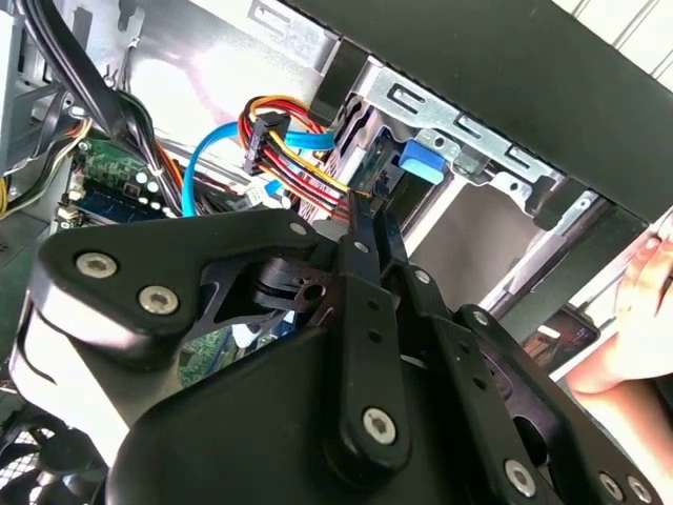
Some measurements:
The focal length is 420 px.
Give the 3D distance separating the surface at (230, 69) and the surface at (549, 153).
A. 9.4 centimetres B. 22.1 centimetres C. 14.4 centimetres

B.

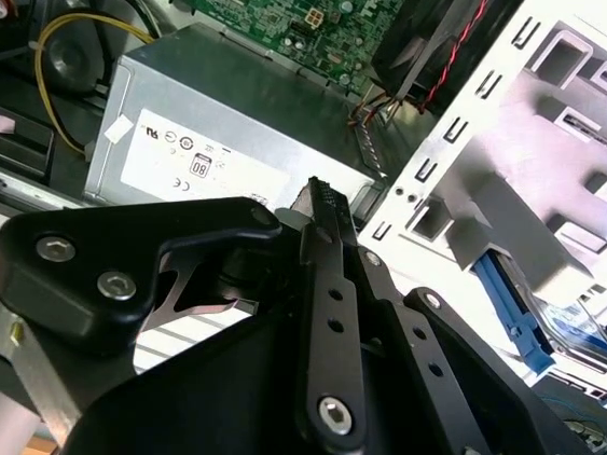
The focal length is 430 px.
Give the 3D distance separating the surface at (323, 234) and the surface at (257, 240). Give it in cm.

2.3 centimetres.

